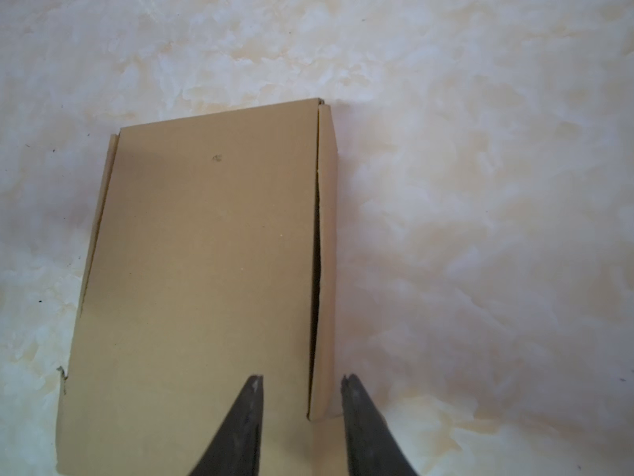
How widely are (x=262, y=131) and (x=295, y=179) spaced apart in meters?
0.037

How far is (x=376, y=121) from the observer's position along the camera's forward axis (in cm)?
19.6

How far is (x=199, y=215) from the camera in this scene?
15.3 centimetres

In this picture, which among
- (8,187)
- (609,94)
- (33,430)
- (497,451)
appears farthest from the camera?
(8,187)

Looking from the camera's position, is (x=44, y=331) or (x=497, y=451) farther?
(x=44, y=331)

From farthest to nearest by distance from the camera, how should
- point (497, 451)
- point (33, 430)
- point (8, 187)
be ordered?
point (8, 187) > point (33, 430) > point (497, 451)

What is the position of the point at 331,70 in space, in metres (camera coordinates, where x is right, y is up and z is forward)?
(0.011, 0.124, 0.212)

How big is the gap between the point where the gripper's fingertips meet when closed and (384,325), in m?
0.090

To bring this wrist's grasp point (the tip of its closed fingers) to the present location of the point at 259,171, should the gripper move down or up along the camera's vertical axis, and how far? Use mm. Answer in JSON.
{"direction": "up", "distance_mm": 86}

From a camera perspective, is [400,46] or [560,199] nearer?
[560,199]

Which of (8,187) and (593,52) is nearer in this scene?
(593,52)

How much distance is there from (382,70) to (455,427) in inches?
8.80

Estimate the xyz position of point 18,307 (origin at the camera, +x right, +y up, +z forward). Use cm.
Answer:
(-28.4, -6.2, 23.4)

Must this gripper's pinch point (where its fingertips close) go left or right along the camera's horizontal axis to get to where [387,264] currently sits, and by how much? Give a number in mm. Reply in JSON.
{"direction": "right", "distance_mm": 52}

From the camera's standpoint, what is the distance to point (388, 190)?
0.185 meters

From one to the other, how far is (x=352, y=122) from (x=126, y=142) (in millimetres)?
161

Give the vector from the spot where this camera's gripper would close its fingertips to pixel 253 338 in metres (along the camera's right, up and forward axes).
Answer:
(-0.025, 0.003, 0.038)

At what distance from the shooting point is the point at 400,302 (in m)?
0.170

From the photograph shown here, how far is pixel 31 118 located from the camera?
0.921 ft

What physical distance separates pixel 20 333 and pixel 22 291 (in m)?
0.037

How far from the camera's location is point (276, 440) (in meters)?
0.120

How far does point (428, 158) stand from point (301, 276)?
118mm

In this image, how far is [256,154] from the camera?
0.153 metres

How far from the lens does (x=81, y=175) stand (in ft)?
0.815

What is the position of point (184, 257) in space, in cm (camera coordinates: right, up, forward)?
(-7.7, -1.0, 15.0)

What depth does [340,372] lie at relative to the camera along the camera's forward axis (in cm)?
16.9

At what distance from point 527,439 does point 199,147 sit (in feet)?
0.783
